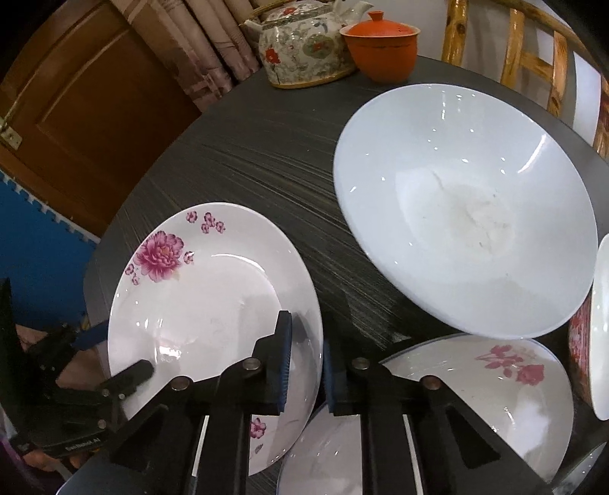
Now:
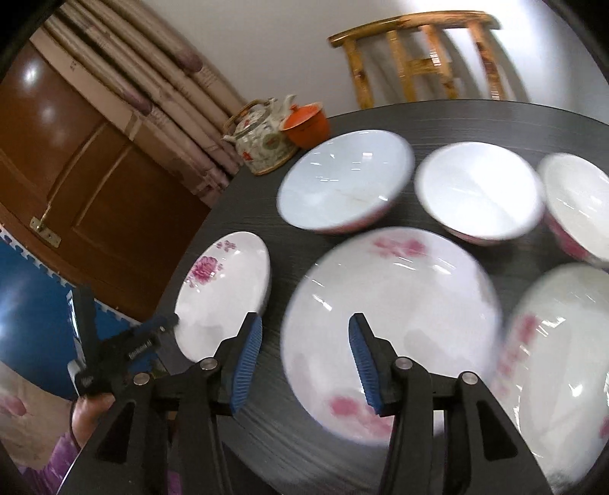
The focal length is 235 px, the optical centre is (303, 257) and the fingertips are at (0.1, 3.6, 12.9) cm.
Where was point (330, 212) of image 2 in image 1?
[419, 217]
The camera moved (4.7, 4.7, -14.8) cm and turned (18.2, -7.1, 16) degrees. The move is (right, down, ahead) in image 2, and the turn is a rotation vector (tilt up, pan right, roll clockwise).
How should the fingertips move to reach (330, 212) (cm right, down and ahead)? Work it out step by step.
Same point in image 1: (419, 217)
Lens distortion: large, but it has little effect on this depth
Without the rotation = (419, 217) rotated by (-18.2, 7.1, -16) degrees = (448, 255)
Shift in x = 448 - 330 = 118 px
Pixels from centre = 448 - 303 = 145 px
Depth = (focal length × move right - pixels from centre × move ahead) / shift = (235 × 4.7 - 145 × (-14.8)) / 118 = (1104.5 - (-2146)) / 118 = 3250.5 / 118 = 27.5 cm
Right of the camera = (x - centre x) × depth / focal length = (330 - 303) × 27.5 / 235 = 3.2 cm
Down from the camera = (y - centre y) × depth / focal length = (212 - 257) × 27.5 / 235 = -5.3 cm
From the fingertips = (right, down, depth) - fingertips = (3.2, -5.3, 27.5) - (0.1, 3.6, 12.9) = (3.1, -8.9, 14.6) cm
Between the fingers? no
